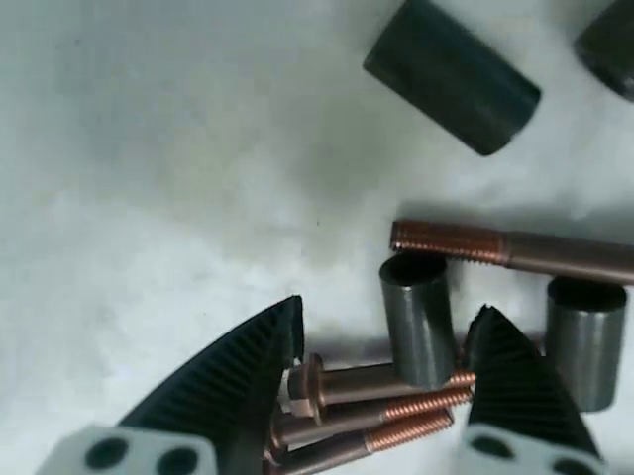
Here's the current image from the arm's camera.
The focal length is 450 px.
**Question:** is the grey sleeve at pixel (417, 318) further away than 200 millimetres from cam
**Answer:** no

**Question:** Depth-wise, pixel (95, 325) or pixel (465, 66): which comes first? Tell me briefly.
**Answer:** pixel (465, 66)

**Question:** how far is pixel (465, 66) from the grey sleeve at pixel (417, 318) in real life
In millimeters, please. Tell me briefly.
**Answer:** 68 millimetres

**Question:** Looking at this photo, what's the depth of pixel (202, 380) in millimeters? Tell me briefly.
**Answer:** Roughly 94 millimetres.

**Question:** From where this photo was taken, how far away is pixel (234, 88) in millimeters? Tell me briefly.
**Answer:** Somewhere near 118 millimetres.

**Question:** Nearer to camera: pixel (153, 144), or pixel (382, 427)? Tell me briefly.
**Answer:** Pixel (153, 144) is in front.

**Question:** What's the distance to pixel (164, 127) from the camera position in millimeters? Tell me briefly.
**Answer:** Somewhere near 125 millimetres.

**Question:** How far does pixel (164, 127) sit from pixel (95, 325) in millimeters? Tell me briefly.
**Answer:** It comes to 83 millimetres.

